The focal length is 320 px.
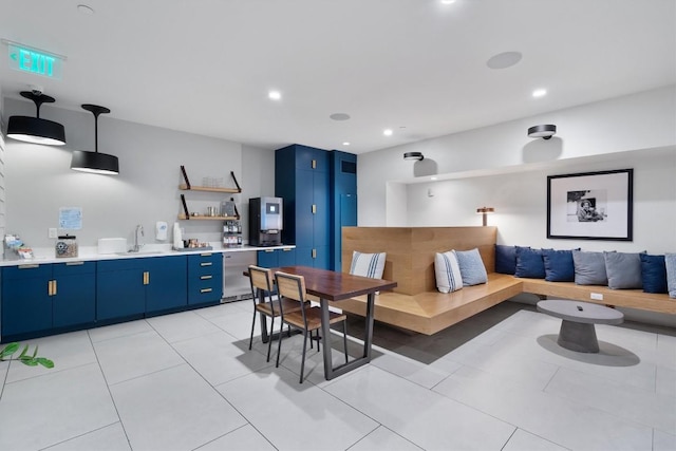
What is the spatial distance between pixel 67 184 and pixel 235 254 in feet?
7.77

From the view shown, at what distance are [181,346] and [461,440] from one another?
2821 millimetres

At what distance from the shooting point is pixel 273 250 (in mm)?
5656

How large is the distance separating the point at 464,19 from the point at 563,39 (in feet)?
3.15

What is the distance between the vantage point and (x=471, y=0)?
2209mm

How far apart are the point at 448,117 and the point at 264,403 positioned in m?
4.15

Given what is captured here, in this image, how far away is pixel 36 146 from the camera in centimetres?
404

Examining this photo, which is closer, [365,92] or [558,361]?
[558,361]

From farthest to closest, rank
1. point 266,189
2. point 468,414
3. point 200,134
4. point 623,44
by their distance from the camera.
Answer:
point 266,189
point 200,134
point 623,44
point 468,414

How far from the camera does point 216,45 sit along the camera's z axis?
276 centimetres

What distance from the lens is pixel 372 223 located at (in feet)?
21.9

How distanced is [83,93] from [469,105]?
4612mm

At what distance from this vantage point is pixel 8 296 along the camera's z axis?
11.3ft

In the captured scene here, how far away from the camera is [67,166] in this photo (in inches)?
166

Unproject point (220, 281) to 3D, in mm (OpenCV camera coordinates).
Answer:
(-1856, 882, 5043)

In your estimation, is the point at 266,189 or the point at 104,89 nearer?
the point at 104,89

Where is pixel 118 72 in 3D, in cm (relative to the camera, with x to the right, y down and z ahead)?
(-218, -152, 319)

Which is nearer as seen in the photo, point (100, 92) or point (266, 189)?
point (100, 92)

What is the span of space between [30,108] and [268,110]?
291cm

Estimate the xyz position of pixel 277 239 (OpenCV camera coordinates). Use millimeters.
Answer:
(-1128, 255, 5941)

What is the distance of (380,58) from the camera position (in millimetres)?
2969

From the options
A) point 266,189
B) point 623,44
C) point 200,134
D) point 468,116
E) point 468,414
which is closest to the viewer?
point 468,414

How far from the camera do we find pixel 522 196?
17.1 ft
